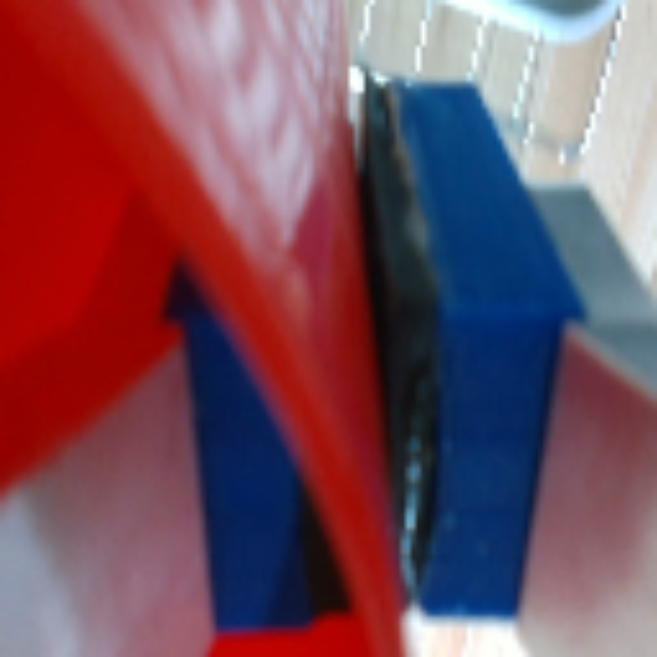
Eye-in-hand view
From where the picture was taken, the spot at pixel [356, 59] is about 12.9 in away.
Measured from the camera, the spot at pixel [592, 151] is 14.4 in away.
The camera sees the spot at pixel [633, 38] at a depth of 13.7 in.
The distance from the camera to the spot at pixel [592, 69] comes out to 13.8 in.
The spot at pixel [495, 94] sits 13.7 in from the camera.
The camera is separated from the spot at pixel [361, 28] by 12.8 in.
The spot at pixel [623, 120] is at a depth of 14.3 in.
